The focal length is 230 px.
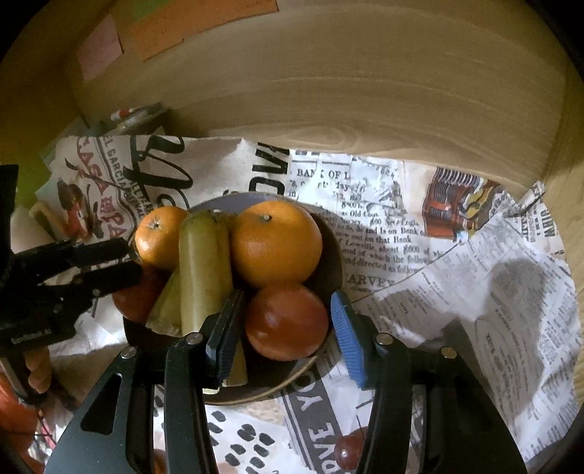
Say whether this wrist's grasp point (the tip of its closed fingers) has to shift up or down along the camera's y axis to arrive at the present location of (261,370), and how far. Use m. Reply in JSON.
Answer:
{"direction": "down", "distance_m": 0.046}

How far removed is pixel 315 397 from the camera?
120mm

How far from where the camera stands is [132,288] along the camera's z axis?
0.442 ft

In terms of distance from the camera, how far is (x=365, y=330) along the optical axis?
0.268 ft

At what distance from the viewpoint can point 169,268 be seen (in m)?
0.167

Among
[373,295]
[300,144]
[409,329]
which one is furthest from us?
[300,144]

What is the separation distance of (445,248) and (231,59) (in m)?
0.294

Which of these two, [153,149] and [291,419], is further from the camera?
[153,149]

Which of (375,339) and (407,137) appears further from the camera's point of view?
(407,137)

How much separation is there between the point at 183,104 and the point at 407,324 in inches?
13.73

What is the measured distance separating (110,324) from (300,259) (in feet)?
0.701

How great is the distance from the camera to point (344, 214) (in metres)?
0.231

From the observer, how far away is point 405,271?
17.3 cm

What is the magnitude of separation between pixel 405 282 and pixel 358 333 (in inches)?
4.32

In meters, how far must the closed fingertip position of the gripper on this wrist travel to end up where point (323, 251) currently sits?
0.059

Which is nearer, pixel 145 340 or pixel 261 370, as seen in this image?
pixel 261 370

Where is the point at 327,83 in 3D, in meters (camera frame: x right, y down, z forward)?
(0.040, -0.155, 0.180)

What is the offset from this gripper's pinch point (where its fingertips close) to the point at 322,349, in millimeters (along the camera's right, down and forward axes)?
(24, 39, 12)

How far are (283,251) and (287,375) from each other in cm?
7.7

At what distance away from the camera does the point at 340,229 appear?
0.218 meters

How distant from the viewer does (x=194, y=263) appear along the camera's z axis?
4.83 inches

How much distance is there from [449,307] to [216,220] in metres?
0.185

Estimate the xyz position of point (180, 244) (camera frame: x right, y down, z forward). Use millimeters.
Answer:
(-68, 3, 133)

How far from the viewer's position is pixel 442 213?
0.202 metres

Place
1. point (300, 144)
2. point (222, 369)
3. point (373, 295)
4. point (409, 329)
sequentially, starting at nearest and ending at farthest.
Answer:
point (222, 369), point (409, 329), point (373, 295), point (300, 144)

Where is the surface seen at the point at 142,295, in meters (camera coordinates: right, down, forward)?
(-0.106, 0.040, 0.138)

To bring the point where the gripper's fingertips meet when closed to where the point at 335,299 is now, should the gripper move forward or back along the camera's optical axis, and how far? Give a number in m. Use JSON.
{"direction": "back", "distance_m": 0.020}
